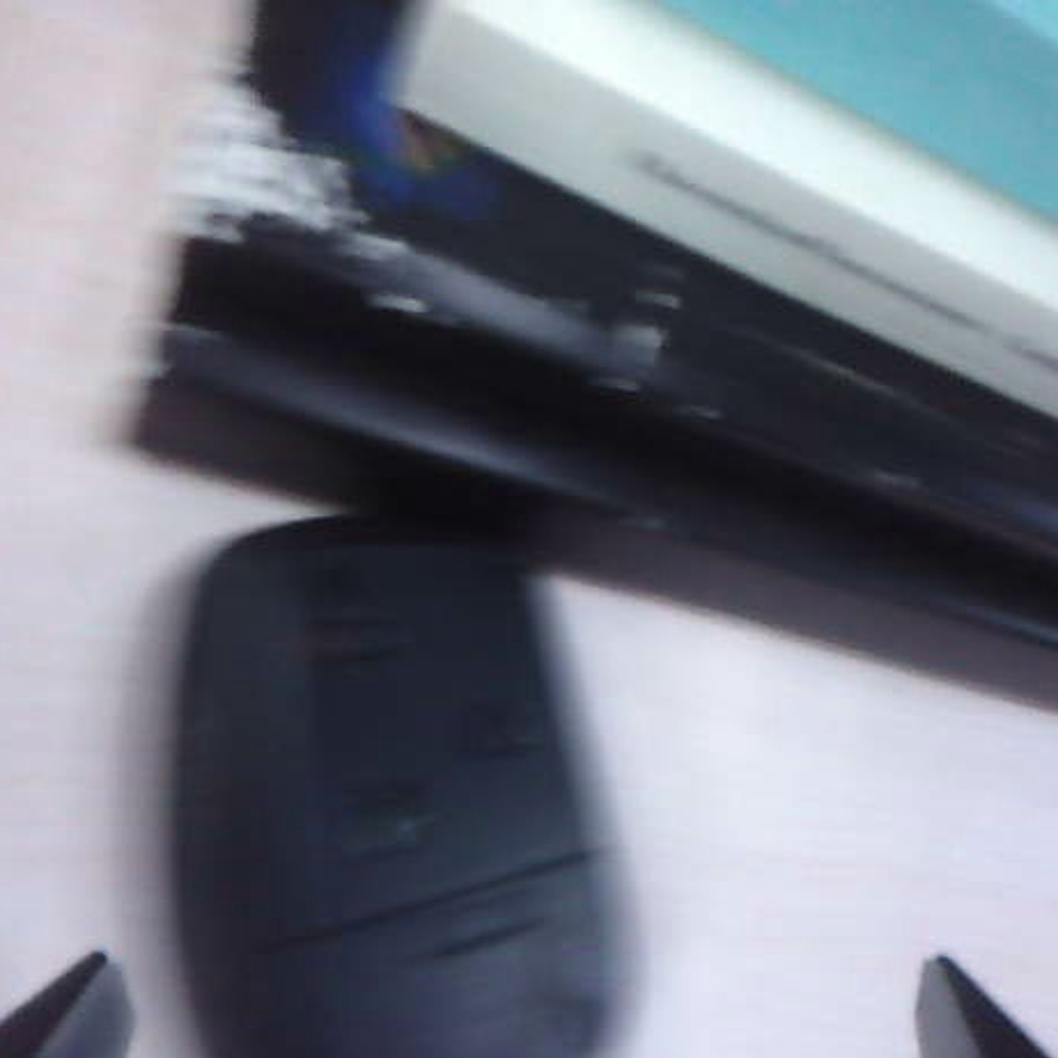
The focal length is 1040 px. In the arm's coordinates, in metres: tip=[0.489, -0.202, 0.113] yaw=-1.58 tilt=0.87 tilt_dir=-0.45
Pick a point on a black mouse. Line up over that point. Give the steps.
Black mouse: at (398, 939)
Spot straight below the gripper: (409, 935)
Gap right in the image ~ -0.001 m
Gap up in the image ~ 0.000 m
Image right, in the arm's axes = (cos(yaw), sin(yaw)) = (cos(-1.58), sin(-1.58)) = (-0.009, -1.000)
Image up, in the arm's axes = (-sin(yaw), cos(yaw)) = (1.000, -0.009)
Move = gap right * image right + gap up * image up = -0.001 * (-0.009, -1.000) + 0.000 * (1.000, -0.009) = (0.000, 0.001) m
New position = tip + move = (0.489, -0.202) + (0.000, 0.001) = (0.489, -0.201) m
Distance to move = sqrt(0.000**2 + 0.001**2) = 0.001 m
Already lined up (within 0.02 m)? 0.001 < 0.02, so yes
